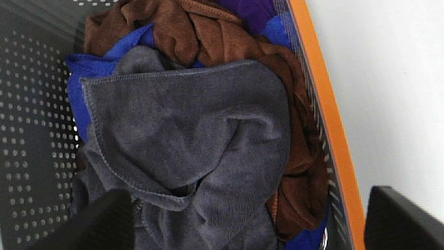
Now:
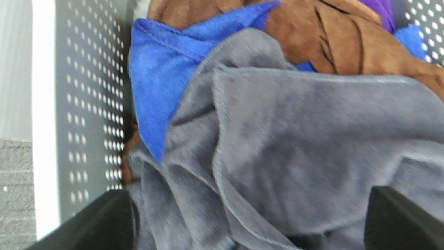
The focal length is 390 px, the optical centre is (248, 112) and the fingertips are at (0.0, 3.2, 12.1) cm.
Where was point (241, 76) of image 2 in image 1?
[105, 82]
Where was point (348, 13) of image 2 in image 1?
[216, 19]
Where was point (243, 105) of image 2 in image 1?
[111, 102]
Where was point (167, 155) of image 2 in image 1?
[86, 145]
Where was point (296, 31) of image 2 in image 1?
[177, 40]
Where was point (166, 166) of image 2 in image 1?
[87, 153]
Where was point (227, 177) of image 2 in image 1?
[122, 154]
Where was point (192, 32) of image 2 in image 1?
[106, 57]
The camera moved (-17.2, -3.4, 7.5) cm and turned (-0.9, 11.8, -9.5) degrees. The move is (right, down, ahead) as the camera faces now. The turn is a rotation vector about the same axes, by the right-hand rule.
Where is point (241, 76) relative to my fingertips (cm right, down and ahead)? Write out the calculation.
Match in image 1: (105, 82)
Lens distortion: small
With the camera's turn undone = (105, 82) rotated by (0.9, -11.8, 9.5) degrees = (13, 40)
Disparity in x = 13 − 241 = -228 px
Pixels from centre = 13 − 248 = -235 px
Depth = (focal length × move right − pixels from centre × move ahead) / disparity = (390 × (-17.2) − (-235) × 7.5) / (-228) = (-6708 − (-1762.5)) / (-228) = -4945.5 / (-228) = 21.7 cm
Right of the camera = (x − centre x) × depth / focal length = (241 − 248) × 21.7 / 390 = -0.4 cm
Down from the camera = (y − centre y) × depth / focal length = (76 − 112) × 21.7 / 390 = -2.0 cm
Offset = (right, down, depth) − fingertips = (-0.4, -2.0, 21.7) − (0.0, 3.2, 12.1) = (-0.4, -5.2, 9.6) cm
Between the fingers? no
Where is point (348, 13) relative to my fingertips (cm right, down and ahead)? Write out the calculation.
Match in image 1: (216, 19)
Lens distortion: small
With the camera's turn undone = (216, 19) rotated by (0.9, -11.8, 9.5) degrees = (150, -2)
Disparity in x = 150 − 348 = -198 px
Pixels from centre = 150 − 248 = -98 px
Depth = (focal length × move right − pixels from centre × move ahead) / disparity = (390 × (-17.2) − (-98) × 7.5) / (-198) = (-6708 − (-735)) / (-198) = -5973 / (-198) = 30.2 cm
Right of the camera = (x − centre x) × depth / focal length = (348 − 248) × 30.2 / 390 = 7.7 cm
Down from the camera = (y − centre y) × depth / focal length = (13 − 112) × 30.2 / 390 = -7.7 cm
Offset = (right, down, depth) − fingertips = (7.7, -7.7, 30.2) − (0.0, 3.2, 12.1) = (7.7, -10.9, 18.1) cm
Between the fingers? no
